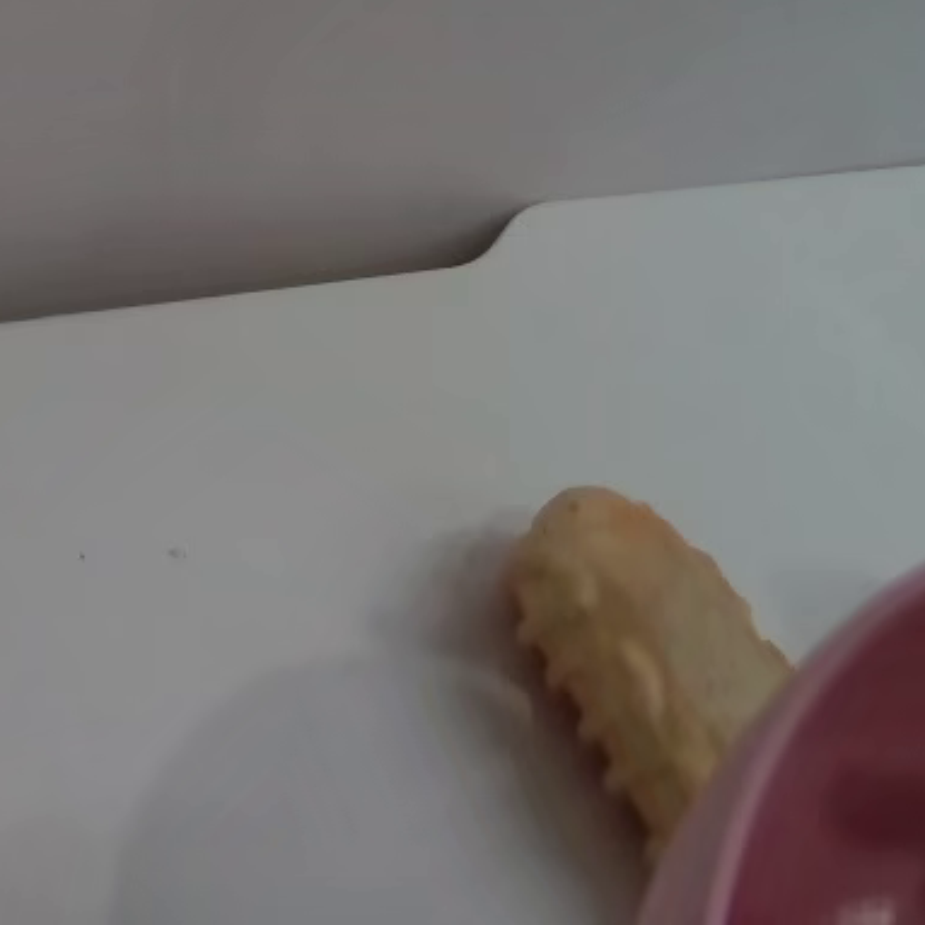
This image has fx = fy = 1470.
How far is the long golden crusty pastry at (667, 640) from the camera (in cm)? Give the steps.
True size ≈ 5.4 cm
Endpoints: (566, 704), (740, 595)
Apparent size = √((740 - 566)² + (704 - 595)²) = 205 px
Distance from the camera = focal length · true size / apparent size = 1470 · 5.4 / 205 = 38.7 cm
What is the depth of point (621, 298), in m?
0.516
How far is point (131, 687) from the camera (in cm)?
34.4
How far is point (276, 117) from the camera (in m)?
0.427
